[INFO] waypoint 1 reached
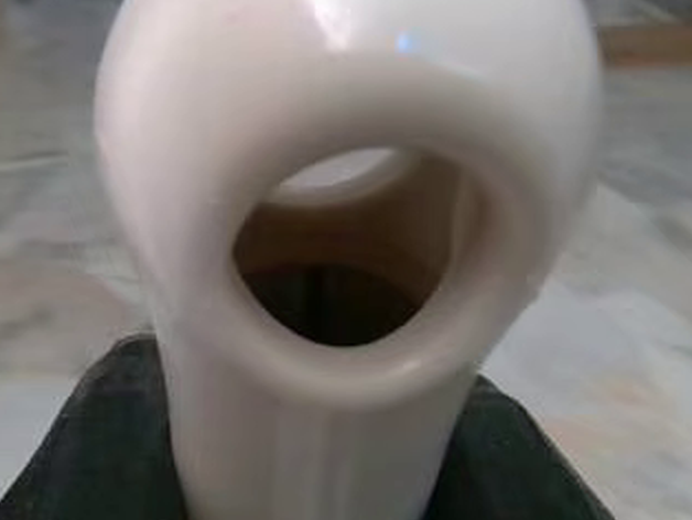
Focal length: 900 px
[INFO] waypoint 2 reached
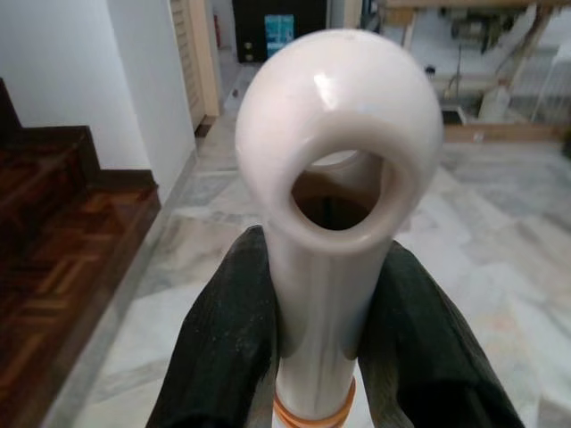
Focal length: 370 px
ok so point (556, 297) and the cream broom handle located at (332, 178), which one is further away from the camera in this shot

point (556, 297)

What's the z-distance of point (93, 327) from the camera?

about 90.9 cm

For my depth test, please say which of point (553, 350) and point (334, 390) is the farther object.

point (553, 350)

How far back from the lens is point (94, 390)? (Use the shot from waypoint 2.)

about 87.8 cm

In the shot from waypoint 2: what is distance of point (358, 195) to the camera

about 6.3 cm

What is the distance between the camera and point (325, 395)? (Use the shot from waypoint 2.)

about 9.4 cm

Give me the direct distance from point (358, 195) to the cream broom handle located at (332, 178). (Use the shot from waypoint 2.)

about 0.5 cm

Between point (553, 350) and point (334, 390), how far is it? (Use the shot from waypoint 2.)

about 109.3 cm

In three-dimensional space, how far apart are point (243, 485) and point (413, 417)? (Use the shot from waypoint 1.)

about 1.3 cm

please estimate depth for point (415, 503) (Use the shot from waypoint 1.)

about 6.8 cm

